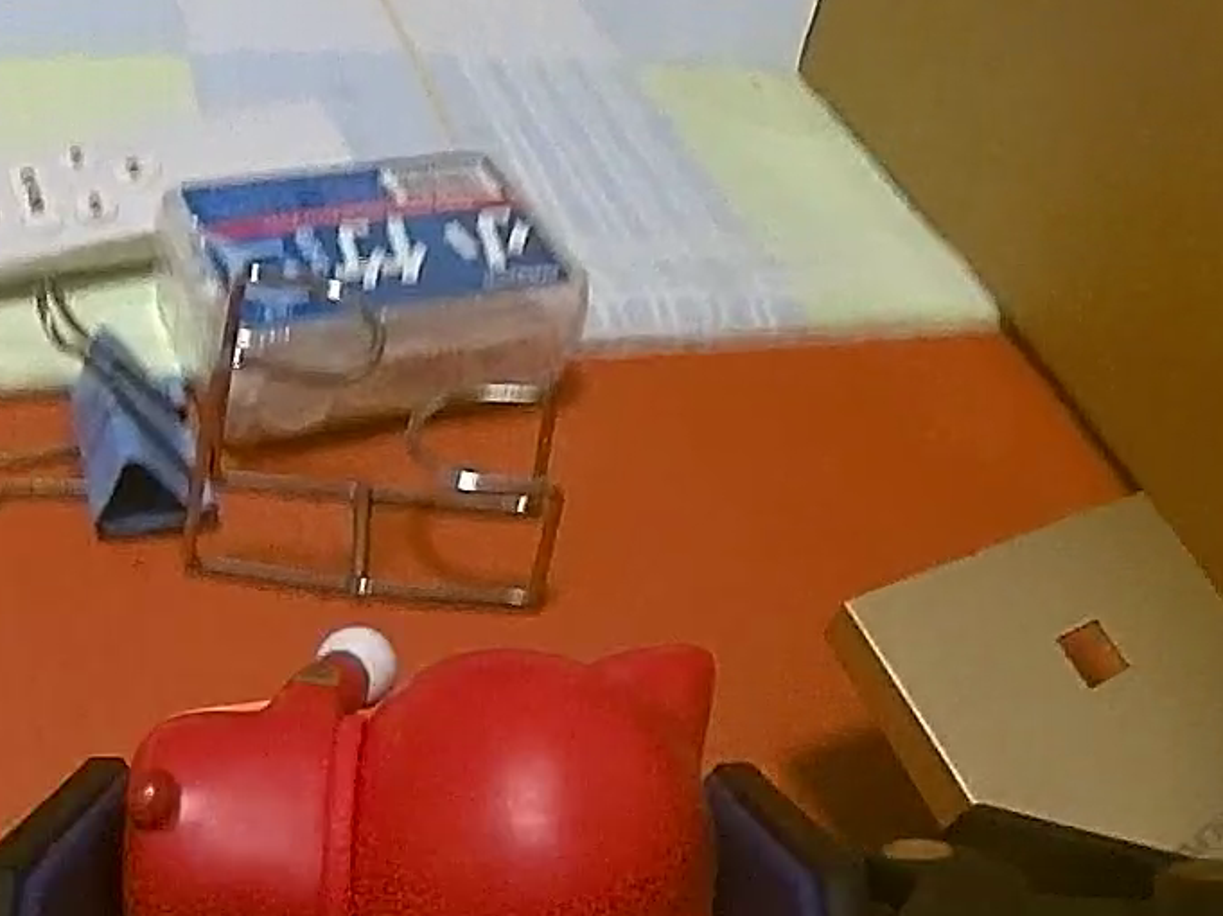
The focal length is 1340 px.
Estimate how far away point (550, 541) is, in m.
0.270
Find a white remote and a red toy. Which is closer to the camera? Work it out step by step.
White remote: at (78, 209), depth ≈ 29.5 cm
Red toy: at (485, 841), depth ≈ 12.2 cm
Depths: 12.2 < 29.5
Closer: red toy
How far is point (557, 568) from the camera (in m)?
0.270
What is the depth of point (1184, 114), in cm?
28.5
